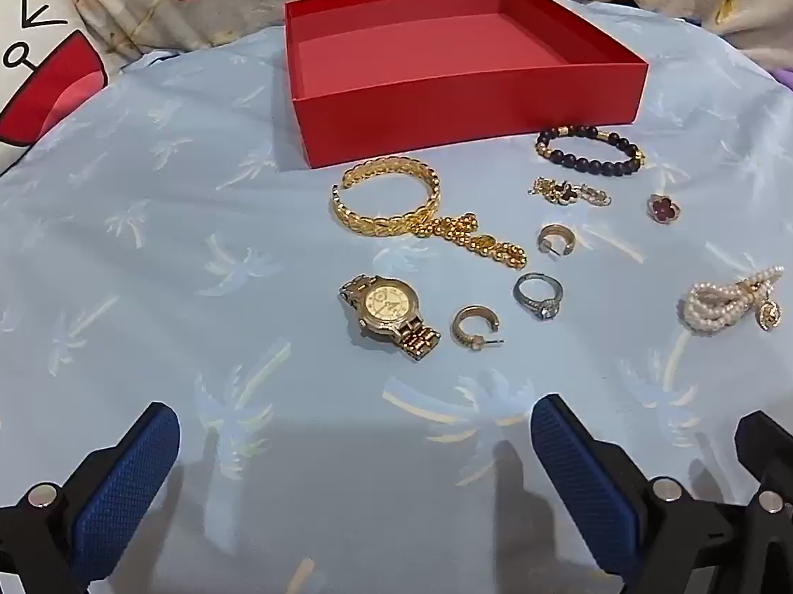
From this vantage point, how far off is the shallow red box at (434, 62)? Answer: 33.6 centimetres
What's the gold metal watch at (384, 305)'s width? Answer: 2.3 centimetres
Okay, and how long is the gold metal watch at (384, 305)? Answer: 3.8 centimetres
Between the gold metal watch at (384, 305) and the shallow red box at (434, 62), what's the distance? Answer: 27.1 centimetres
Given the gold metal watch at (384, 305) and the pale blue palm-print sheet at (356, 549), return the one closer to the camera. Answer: the pale blue palm-print sheet
